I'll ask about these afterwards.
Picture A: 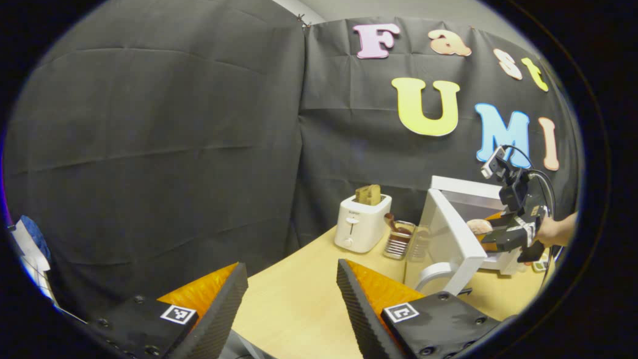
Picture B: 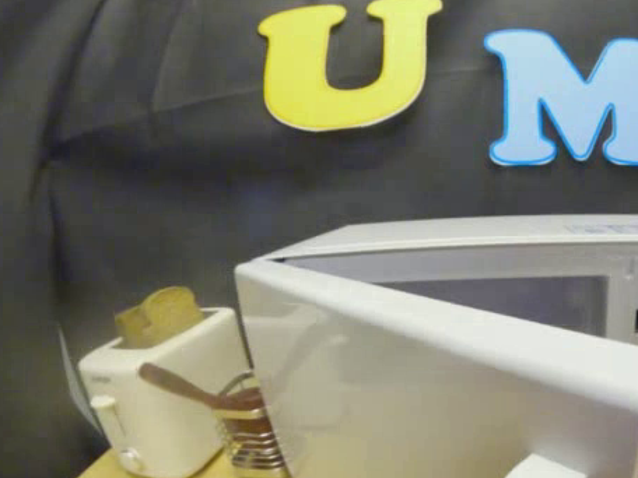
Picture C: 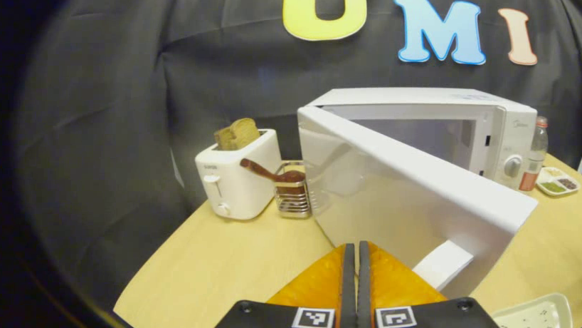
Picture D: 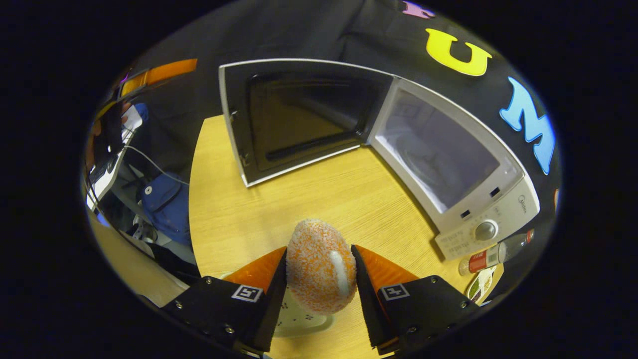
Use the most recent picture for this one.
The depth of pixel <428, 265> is 0.257 metres.
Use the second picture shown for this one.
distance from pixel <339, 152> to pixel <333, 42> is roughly 0.269 metres
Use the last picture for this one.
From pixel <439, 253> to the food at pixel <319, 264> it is 0.366 metres.
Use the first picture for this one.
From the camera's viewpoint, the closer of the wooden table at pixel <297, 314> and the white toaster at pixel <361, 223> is the wooden table.
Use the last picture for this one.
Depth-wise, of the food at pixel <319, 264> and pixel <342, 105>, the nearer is the food at pixel <319, 264>.
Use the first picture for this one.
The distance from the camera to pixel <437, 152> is 0.802 metres.
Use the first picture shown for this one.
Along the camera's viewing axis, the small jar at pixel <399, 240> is 0.544 metres out.
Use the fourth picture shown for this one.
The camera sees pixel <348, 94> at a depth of 0.257 metres.
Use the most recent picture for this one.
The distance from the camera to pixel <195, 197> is 0.277 metres.
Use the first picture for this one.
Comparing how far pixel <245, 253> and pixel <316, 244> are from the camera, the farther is pixel <245, 253>.
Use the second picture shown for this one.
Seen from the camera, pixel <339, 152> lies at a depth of 0.820 metres.
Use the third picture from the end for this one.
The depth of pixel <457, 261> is 0.352 metres.
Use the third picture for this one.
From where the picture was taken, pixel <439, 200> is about 0.110 metres away.
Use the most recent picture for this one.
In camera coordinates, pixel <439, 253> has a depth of 0.274 metres.
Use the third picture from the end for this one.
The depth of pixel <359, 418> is 0.213 metres.
